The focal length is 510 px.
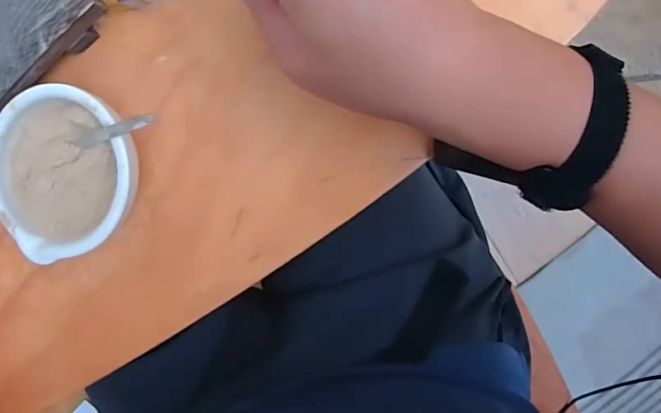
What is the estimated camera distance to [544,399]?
22.09 inches

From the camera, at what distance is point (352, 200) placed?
0.292 metres

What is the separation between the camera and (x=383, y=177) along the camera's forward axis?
29.0 centimetres

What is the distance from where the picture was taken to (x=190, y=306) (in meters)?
0.303

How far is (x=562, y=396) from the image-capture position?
22.41 inches

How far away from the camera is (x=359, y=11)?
16.6cm

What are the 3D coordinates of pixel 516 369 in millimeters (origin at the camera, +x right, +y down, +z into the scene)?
(176, 149, 429)

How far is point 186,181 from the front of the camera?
292 mm

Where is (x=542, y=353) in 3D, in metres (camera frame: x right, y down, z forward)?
(0.257, 0.174, 0.547)

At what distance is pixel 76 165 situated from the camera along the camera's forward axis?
25.9 cm

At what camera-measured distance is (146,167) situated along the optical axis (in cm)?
29.1
